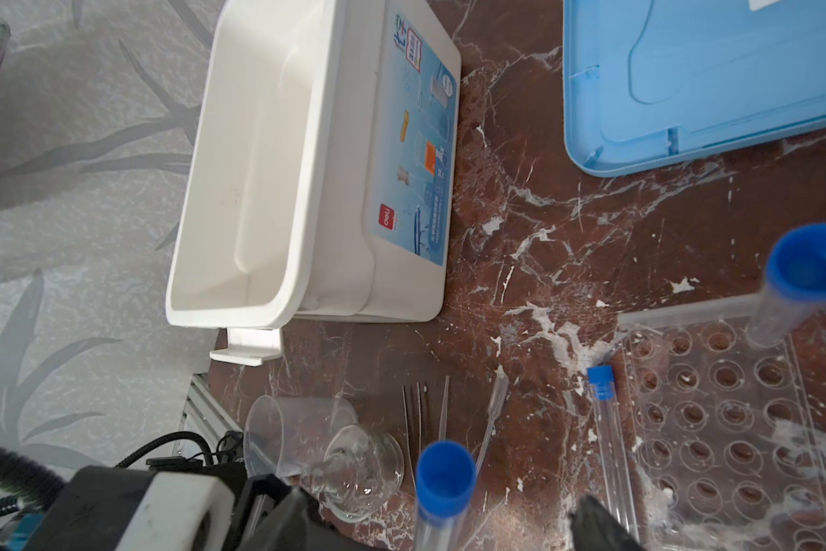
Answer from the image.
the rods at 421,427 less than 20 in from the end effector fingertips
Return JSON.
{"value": true}

